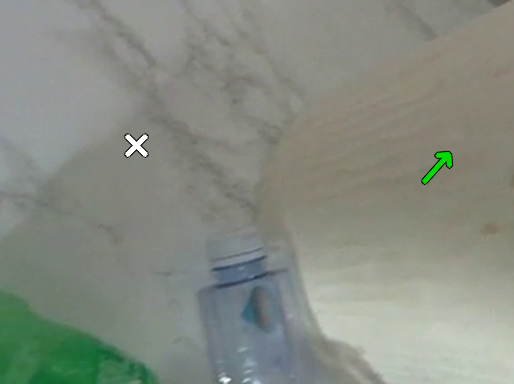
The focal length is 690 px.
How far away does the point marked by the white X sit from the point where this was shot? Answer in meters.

Looks like 0.416 m.

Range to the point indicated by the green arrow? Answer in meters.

Approximately 0.303 m.

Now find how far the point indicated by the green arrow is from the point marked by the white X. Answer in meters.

They're about 0.195 m apart.

